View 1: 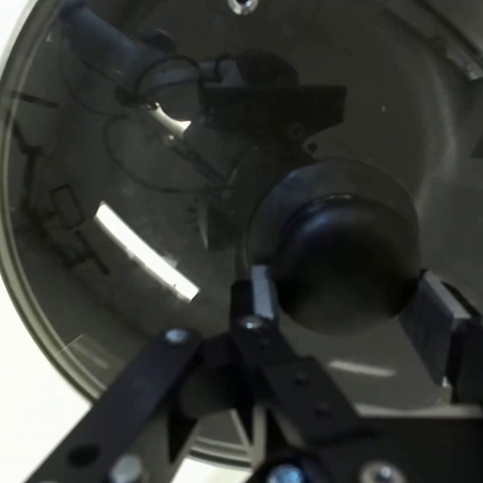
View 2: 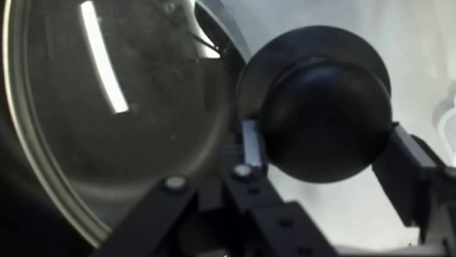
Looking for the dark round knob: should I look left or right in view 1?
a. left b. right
b
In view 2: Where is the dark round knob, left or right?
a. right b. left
a
